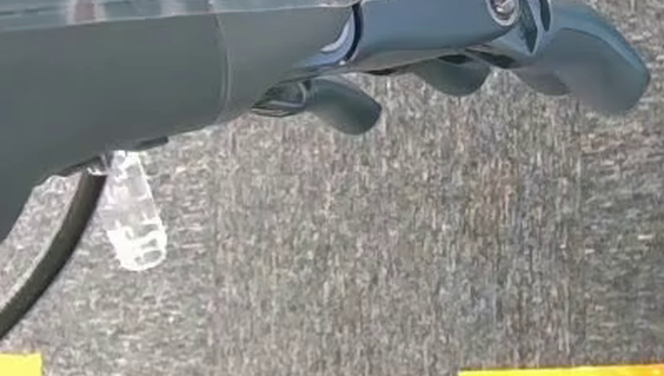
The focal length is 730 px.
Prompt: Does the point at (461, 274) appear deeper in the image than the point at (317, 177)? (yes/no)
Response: No

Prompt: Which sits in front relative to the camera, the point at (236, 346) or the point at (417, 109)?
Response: The point at (417, 109)

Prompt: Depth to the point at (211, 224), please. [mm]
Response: 521 mm

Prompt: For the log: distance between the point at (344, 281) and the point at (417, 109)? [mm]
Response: 111 mm

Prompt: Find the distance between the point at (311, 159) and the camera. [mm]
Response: 469 mm

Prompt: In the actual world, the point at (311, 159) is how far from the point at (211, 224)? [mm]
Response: 97 mm

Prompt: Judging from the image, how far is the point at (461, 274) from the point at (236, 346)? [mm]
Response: 178 mm

